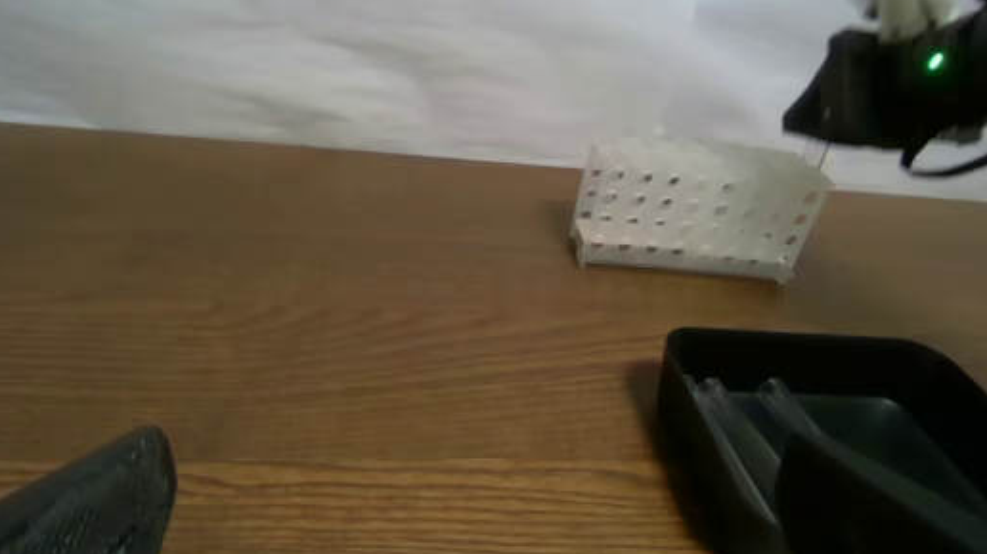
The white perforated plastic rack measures 103 mm across.
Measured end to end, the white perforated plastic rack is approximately 195 mm.
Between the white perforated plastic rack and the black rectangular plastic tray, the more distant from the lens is the white perforated plastic rack.
